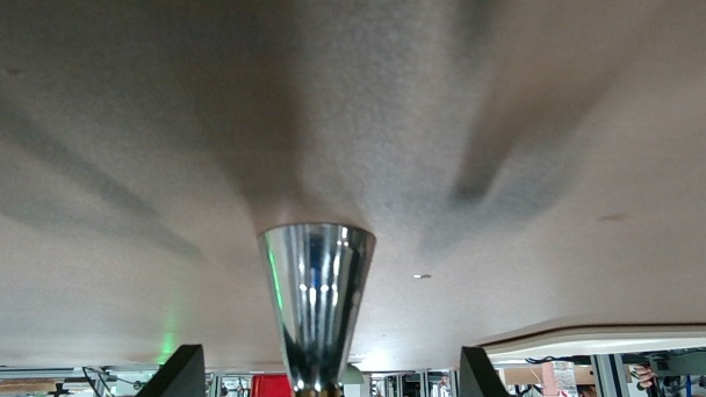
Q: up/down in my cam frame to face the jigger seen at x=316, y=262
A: up
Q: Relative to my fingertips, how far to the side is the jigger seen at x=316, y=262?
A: left 0.3 centimetres
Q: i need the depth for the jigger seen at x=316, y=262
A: ~14.1 centimetres
